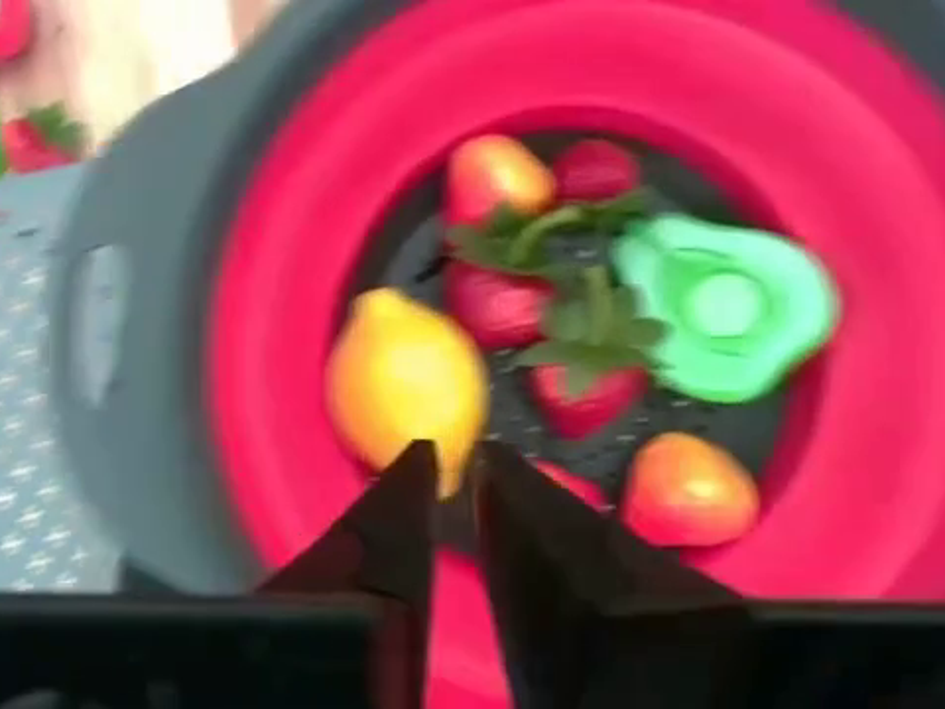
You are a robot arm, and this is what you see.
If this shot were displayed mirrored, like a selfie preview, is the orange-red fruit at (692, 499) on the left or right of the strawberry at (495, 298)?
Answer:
left
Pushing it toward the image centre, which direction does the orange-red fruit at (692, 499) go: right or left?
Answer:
left
